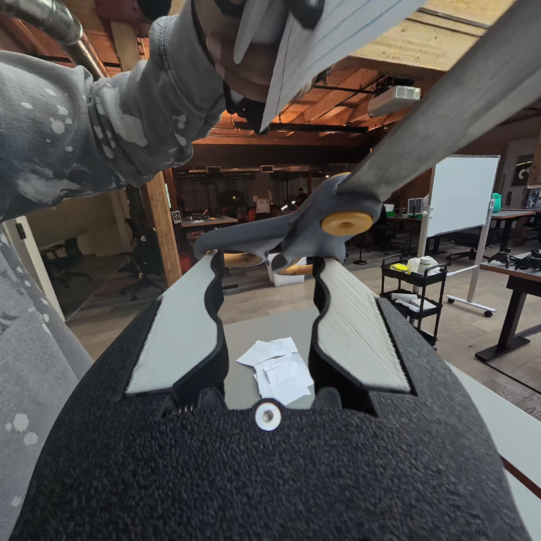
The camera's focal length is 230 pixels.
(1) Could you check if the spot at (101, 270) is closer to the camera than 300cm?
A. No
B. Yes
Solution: A. No
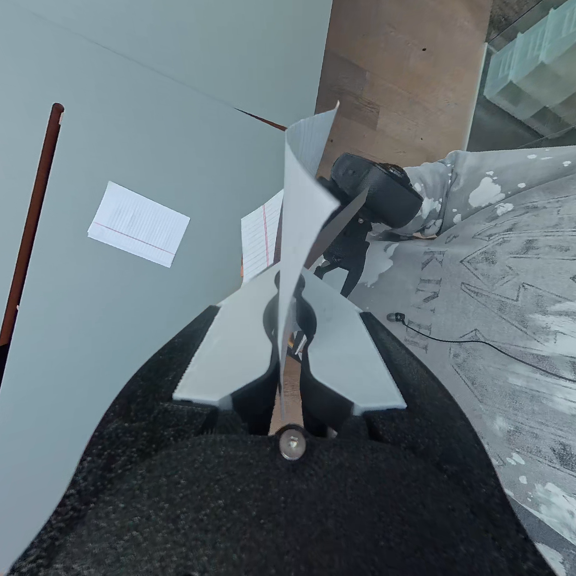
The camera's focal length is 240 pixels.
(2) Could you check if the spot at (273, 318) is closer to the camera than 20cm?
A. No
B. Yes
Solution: B. Yes
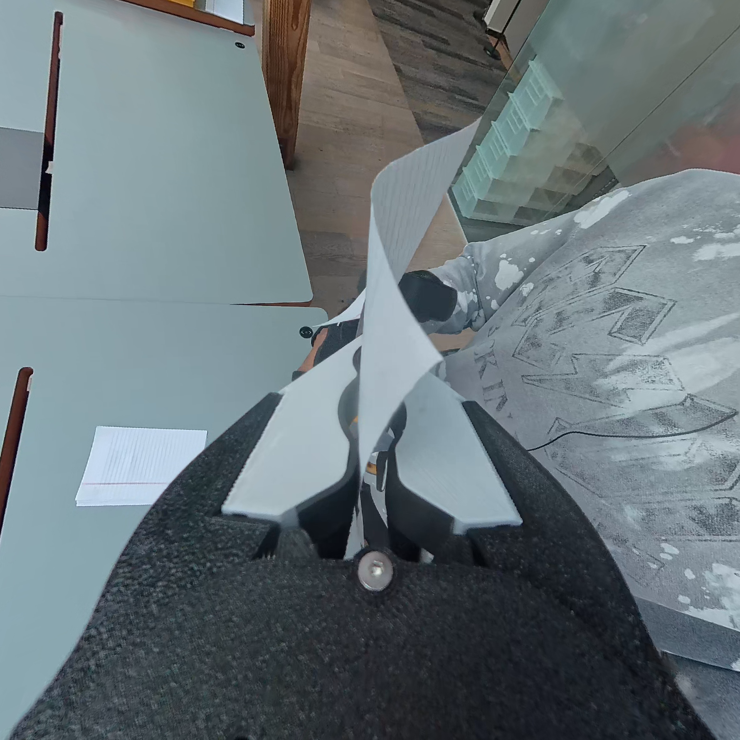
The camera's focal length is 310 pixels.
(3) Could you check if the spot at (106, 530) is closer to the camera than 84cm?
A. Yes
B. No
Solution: A. Yes
